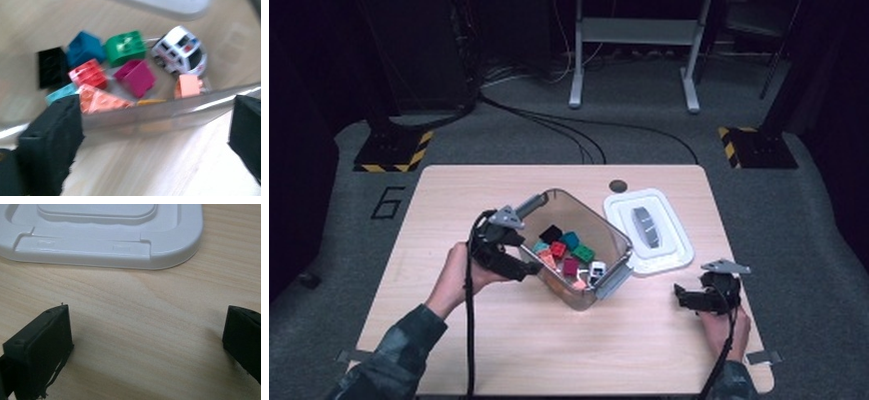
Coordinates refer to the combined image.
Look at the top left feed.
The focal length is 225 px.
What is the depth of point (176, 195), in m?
0.23
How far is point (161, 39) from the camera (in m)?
0.26
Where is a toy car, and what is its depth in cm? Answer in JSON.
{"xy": [179, 55], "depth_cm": 25.0}
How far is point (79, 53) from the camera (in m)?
0.26
